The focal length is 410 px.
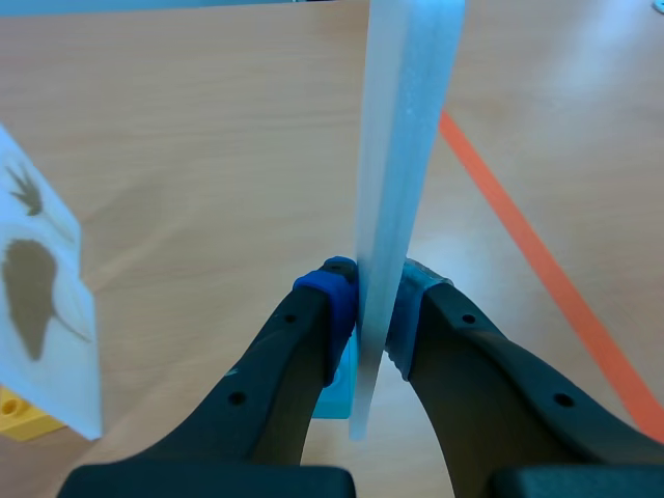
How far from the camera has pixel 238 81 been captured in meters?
0.407

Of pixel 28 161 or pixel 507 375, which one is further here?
pixel 28 161

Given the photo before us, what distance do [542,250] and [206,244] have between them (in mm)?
234

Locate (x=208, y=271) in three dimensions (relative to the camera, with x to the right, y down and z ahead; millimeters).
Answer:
(-83, 9, 265)

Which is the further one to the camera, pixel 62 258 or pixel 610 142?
pixel 610 142

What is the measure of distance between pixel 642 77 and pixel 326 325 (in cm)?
54.0

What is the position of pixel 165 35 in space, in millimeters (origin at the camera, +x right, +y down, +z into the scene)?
(-194, -253, 461)

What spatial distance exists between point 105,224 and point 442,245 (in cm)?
23.8

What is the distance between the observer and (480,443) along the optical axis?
8.0cm

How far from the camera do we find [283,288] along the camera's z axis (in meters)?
0.259

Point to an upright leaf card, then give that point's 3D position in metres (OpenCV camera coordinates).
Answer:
(399,126), at (0.010, -0.021, 0.063)

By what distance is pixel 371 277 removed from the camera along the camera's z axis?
0.087 metres

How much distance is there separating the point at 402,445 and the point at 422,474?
0.016 meters

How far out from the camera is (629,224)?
1.013ft

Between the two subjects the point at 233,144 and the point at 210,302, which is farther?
the point at 233,144

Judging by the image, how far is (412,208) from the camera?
74 mm

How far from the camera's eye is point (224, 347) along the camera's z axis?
233 millimetres

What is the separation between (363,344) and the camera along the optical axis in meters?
0.104
